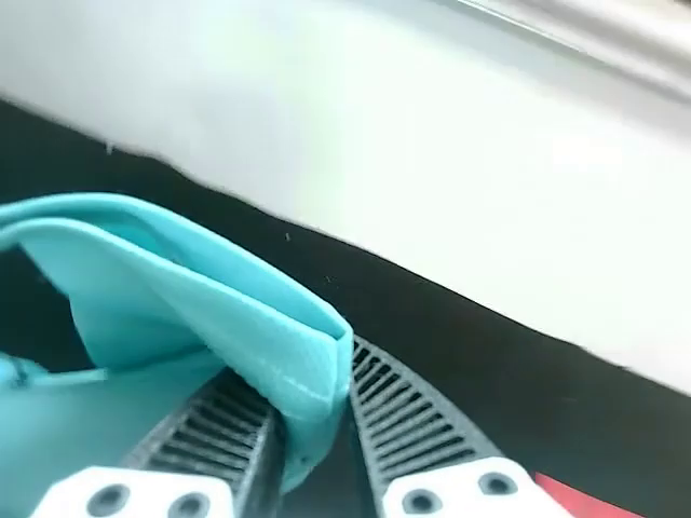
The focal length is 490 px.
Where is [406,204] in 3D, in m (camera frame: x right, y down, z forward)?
(0.048, -0.052, 0.455)

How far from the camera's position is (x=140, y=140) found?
19.00 inches

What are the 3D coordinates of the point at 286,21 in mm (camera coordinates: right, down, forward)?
(-56, -195, 399)

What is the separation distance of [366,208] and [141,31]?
0.850ft

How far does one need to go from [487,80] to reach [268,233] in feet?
0.745

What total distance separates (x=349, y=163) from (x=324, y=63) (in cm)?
8.8

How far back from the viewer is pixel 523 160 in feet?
1.350

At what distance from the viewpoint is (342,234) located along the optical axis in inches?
18.09

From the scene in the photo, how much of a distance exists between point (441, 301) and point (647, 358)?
197 mm

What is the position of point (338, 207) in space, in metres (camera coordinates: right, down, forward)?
(-0.017, -0.050, 0.469)

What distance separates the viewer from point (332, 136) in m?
0.441

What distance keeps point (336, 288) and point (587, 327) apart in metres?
0.237

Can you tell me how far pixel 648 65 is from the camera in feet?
1.158

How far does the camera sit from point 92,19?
44.8 cm

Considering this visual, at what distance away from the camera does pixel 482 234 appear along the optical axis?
45.0cm

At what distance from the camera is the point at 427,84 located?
397 mm

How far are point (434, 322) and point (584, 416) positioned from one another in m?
0.143

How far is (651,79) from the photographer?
1.173 feet
